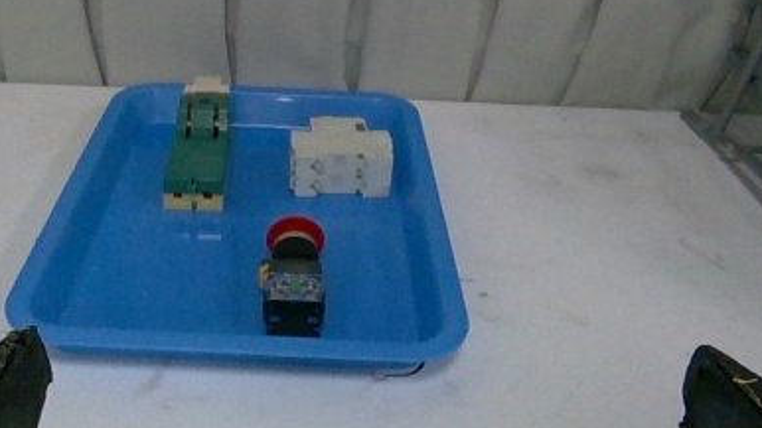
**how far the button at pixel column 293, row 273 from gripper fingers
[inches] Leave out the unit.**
14.4

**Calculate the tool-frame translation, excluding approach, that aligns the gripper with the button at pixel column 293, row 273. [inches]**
left by 0.1 and down by 8.5

